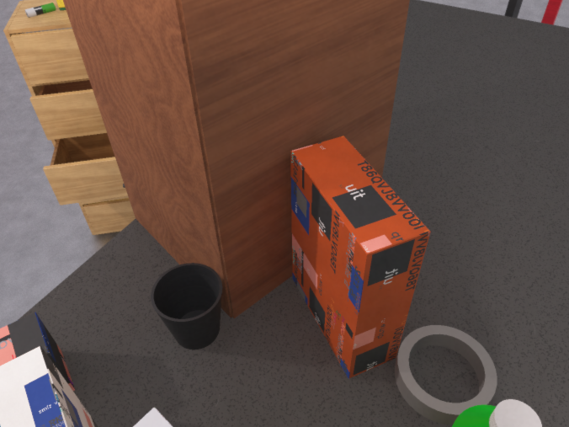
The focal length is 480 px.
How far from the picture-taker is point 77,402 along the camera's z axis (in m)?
0.401

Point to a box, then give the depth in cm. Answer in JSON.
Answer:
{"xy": [353, 253], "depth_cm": 40.4}

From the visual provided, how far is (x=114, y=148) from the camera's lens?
1.990ft

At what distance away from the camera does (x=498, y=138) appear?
2.692 ft

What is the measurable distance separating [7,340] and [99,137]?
36.94 inches

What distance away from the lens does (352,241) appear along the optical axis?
1.305 ft

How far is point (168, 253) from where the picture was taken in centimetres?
65.3

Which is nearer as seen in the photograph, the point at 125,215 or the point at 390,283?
the point at 390,283

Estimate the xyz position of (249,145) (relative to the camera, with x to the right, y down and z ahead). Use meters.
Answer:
(-0.032, -0.062, 0.435)

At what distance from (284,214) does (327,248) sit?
0.296ft

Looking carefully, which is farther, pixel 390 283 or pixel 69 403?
pixel 390 283

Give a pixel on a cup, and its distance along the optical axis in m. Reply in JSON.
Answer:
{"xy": [189, 301], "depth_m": 0.573}

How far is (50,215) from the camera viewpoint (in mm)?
1598

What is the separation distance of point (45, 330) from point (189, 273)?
0.523ft

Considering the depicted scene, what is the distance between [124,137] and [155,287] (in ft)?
0.574

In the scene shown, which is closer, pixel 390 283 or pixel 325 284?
pixel 390 283

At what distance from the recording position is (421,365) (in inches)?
20.96

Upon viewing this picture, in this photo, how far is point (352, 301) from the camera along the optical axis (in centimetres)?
44.0

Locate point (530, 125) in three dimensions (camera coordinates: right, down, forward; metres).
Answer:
(0.429, -0.154, 0.846)
